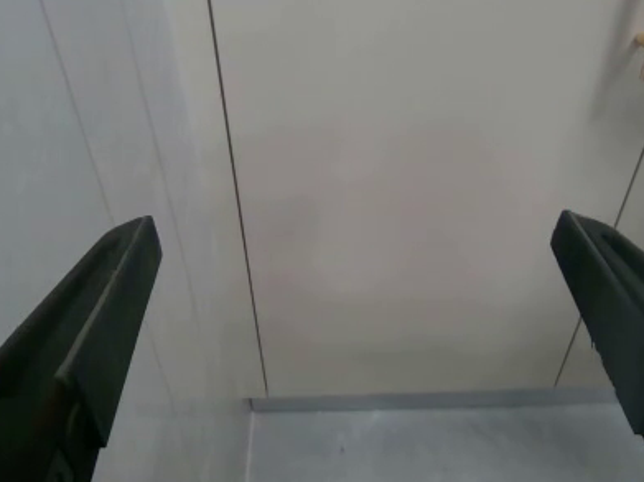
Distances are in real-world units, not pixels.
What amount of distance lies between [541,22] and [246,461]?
639 mm

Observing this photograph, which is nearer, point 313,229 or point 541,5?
point 541,5

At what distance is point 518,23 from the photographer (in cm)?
43.3

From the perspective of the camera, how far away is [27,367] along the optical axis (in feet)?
0.268

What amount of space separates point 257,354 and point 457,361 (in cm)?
25.8

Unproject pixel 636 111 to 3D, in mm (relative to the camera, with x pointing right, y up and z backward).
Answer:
(288, 119, -487)

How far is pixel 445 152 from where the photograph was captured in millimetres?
501

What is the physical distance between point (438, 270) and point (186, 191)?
29.0 cm

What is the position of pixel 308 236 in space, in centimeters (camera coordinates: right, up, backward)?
(-1.3, 0.5, -55.0)

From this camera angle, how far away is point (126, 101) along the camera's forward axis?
32.1cm

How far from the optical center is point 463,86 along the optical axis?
462 mm

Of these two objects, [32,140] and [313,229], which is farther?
[313,229]

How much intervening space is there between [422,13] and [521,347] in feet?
1.464

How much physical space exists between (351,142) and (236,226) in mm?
143

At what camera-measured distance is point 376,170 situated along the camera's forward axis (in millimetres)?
508

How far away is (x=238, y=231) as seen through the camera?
1.768 feet

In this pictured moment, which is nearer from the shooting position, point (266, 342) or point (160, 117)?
point (160, 117)

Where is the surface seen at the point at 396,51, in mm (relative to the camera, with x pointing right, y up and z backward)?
(61, 156, -440)

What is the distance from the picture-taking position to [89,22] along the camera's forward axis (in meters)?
0.274

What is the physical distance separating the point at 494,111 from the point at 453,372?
0.371 meters

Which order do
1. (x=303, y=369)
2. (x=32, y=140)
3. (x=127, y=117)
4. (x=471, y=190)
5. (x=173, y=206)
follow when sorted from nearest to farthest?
(x=32, y=140)
(x=127, y=117)
(x=173, y=206)
(x=471, y=190)
(x=303, y=369)

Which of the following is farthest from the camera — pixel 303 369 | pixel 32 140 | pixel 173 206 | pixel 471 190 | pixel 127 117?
pixel 303 369

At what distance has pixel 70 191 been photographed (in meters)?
0.252
